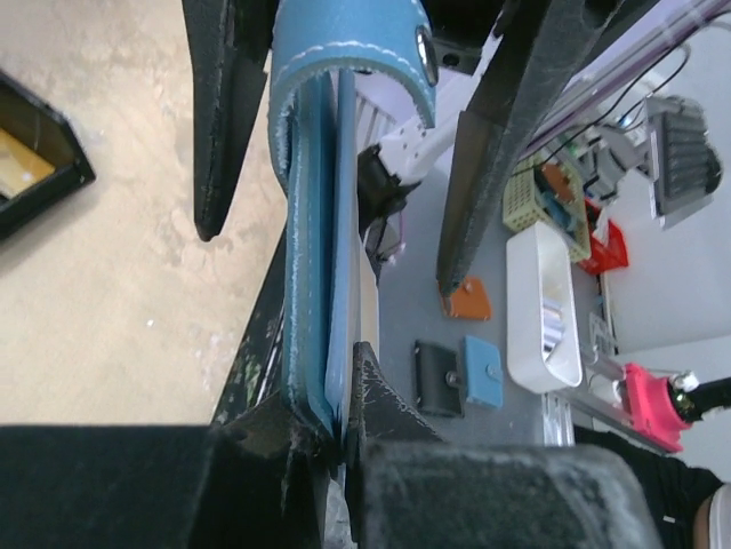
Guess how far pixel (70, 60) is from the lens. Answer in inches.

~20.8in

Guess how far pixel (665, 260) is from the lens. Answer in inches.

~109.7in

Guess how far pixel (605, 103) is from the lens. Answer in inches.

~29.7in

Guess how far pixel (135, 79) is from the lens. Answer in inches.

~22.5in

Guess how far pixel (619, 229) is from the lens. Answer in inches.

~124.5in

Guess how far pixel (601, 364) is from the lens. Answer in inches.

~36.7in

